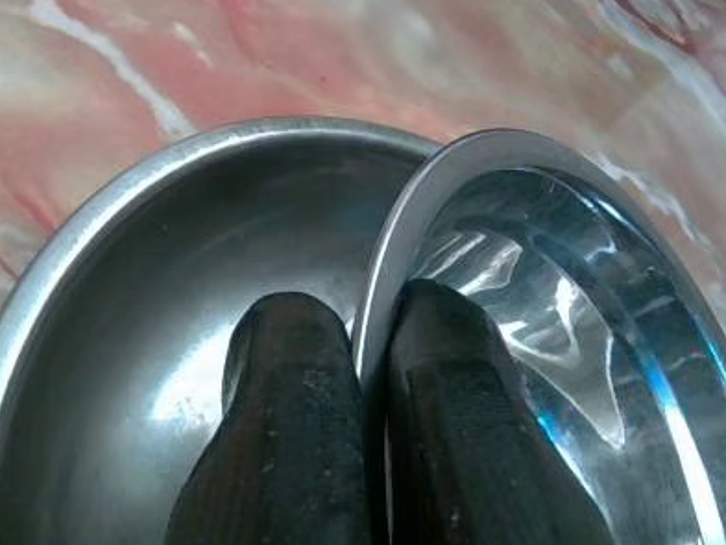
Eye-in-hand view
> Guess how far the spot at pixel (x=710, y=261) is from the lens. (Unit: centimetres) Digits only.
33.7
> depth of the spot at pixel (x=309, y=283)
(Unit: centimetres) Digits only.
17.6
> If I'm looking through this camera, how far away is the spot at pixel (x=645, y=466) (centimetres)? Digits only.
18.9
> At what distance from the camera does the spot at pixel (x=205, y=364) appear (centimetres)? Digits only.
15.3
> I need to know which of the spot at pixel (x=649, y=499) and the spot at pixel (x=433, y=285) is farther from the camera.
spot at pixel (x=649, y=499)
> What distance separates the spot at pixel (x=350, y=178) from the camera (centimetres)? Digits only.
17.7
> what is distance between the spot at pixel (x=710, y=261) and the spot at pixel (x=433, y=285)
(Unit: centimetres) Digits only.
27.7
